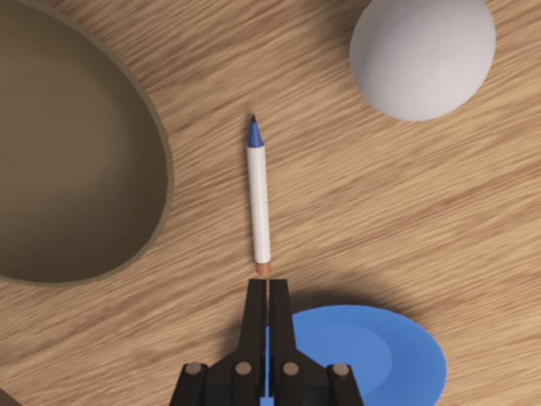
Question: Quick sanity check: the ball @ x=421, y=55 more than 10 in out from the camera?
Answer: no

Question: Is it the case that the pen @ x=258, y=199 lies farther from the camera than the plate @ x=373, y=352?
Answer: no

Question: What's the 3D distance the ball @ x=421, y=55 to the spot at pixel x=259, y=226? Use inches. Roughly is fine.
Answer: 5 in

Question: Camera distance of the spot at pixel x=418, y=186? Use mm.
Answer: 238 mm

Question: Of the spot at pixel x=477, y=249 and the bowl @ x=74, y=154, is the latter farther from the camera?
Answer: no

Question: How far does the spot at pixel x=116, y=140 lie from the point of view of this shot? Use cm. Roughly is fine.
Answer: 22 cm

